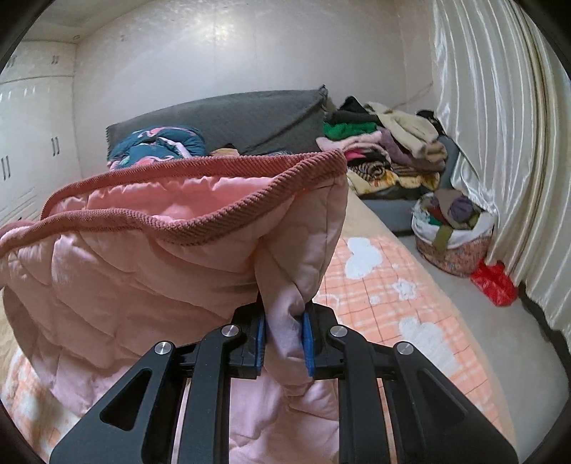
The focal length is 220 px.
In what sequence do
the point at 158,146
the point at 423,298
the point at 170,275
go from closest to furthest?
the point at 170,275, the point at 423,298, the point at 158,146

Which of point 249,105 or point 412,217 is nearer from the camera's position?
point 412,217

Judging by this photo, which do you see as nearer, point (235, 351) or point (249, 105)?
point (235, 351)

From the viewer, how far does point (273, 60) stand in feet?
5.01

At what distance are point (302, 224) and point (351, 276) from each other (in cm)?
39.3

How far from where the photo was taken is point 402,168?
4.167 feet

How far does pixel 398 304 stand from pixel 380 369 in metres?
0.36

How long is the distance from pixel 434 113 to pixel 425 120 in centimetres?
14.2

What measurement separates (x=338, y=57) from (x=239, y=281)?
2.25 m

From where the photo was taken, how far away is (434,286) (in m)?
0.40

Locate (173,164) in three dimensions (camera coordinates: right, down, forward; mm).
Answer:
(-61, -39, 106)

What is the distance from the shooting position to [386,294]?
385 millimetres

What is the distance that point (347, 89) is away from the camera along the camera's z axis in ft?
5.42

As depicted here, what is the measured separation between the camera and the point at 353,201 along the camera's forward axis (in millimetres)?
846

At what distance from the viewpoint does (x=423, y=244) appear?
116.2cm

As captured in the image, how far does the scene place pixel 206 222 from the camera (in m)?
0.08

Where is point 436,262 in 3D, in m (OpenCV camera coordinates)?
(0.919, 0.165, 1.086)
